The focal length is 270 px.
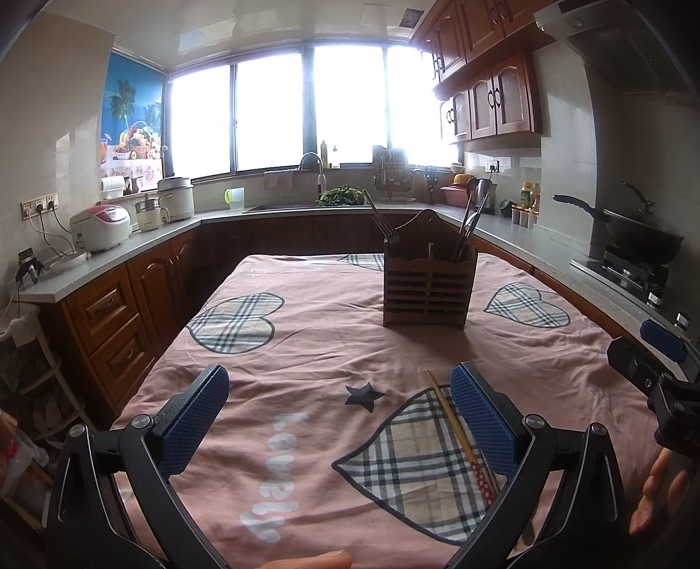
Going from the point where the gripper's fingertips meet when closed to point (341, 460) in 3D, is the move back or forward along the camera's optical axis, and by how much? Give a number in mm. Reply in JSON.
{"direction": "forward", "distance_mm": 82}

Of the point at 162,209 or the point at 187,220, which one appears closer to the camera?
the point at 162,209

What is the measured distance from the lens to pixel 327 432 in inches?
9.63

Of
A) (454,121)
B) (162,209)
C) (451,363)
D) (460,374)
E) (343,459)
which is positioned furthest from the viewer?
(454,121)

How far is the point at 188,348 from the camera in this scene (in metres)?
0.365

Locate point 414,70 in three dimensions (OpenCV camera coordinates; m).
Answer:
(0.681, -1.910, 1.736)

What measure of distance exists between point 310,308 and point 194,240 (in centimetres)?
129.2

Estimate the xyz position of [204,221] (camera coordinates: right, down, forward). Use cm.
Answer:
(-81.8, -40.7, 150.3)

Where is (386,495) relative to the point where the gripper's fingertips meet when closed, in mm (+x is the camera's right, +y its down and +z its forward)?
(42, 139, 44)

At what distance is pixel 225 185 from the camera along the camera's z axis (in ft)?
6.408

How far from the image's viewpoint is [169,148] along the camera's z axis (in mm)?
1911

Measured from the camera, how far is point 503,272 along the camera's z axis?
63.2 centimetres

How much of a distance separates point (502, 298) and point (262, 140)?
7.218 feet

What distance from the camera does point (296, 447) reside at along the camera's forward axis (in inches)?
8.94

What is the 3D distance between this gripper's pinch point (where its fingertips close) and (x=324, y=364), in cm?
22.5

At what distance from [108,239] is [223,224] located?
2.408ft

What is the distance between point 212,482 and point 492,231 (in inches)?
44.70

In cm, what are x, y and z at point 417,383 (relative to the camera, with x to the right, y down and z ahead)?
(9.9, 11.8, 30.7)

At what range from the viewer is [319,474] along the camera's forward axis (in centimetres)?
19.6

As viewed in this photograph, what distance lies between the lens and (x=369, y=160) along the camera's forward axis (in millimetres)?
2054

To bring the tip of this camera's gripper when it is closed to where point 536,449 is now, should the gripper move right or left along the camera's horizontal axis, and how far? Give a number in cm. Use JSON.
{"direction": "right", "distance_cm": 5.5}

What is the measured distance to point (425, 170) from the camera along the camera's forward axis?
177.2 centimetres

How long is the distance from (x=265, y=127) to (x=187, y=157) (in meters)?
0.786

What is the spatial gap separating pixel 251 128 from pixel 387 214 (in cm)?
147.1

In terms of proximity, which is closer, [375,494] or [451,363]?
[375,494]

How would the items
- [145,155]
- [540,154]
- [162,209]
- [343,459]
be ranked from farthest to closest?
[145,155], [162,209], [540,154], [343,459]
